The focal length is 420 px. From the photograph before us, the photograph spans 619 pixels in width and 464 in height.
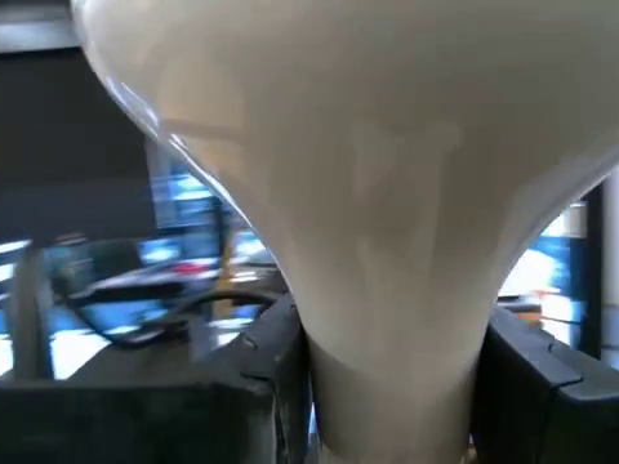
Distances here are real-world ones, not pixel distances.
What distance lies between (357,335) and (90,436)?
0.046 m

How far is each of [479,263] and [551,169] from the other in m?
0.018

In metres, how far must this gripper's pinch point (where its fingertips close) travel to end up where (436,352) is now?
0.036

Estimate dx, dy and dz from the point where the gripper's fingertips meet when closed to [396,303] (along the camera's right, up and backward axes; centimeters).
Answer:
(-0.3, 0.8, 4.0)

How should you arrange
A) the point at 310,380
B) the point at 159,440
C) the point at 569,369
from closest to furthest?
the point at 159,440 → the point at 569,369 → the point at 310,380

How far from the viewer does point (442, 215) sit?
5.9 centimetres

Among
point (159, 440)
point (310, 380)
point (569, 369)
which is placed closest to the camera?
point (159, 440)

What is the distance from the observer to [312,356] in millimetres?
84

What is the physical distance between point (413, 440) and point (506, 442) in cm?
1.8

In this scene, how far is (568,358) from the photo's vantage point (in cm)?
6.4

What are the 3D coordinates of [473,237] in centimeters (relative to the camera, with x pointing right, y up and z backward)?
(2.5, -0.1, -6.1)

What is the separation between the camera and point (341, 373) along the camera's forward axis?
8.0cm

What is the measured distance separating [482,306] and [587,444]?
0.025 m

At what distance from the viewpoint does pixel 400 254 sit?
6.4 centimetres

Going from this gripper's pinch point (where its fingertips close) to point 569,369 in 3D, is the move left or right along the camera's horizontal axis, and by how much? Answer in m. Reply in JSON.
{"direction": "right", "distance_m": 0.023}

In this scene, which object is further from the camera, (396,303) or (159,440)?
(396,303)

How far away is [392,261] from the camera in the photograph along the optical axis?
65 millimetres

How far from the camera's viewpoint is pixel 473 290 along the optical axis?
0.222ft

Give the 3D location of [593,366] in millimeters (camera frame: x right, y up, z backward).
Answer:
(45, -21, -62)

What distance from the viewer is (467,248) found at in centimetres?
6.2

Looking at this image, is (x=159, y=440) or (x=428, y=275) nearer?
(x=159, y=440)

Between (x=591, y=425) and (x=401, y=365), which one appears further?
(x=401, y=365)

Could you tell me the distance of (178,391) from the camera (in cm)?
4.2

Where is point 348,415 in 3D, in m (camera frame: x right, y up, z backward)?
(0.008, -0.037, -0.083)
